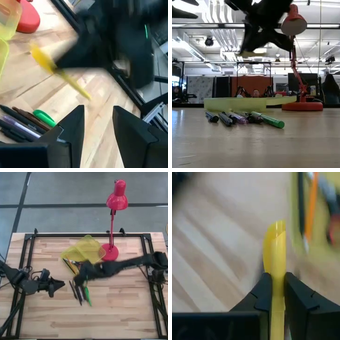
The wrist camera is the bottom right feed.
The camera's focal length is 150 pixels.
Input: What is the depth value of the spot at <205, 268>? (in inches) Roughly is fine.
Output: From the lens, the spot at <205, 268> is about 12 inches away.
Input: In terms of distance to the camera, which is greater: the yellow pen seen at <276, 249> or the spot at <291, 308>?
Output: Comparing the spot at <291, 308> and the yellow pen seen at <276, 249>, the more distant object is the yellow pen seen at <276, 249>.
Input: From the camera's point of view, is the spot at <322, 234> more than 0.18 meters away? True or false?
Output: True
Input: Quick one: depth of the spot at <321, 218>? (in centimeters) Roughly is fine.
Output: In camera coordinates, the spot at <321, 218> has a depth of 24 centimeters.
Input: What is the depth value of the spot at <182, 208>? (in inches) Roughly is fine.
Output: Seen from the camera, the spot at <182, 208> lies at a depth of 15 inches.
